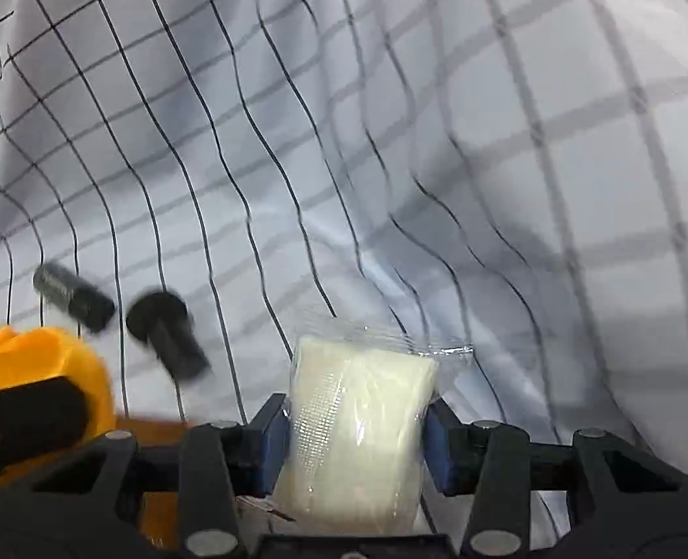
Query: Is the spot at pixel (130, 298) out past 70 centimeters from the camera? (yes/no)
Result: no
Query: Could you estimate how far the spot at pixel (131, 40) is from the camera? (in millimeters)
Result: 260 millimeters
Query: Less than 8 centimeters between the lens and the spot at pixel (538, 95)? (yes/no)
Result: no
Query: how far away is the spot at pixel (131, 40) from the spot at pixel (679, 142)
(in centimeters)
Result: 29.6 centimeters
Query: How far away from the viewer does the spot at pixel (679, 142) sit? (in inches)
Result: 4.1 inches
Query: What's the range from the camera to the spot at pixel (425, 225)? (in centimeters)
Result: 21.7 centimeters
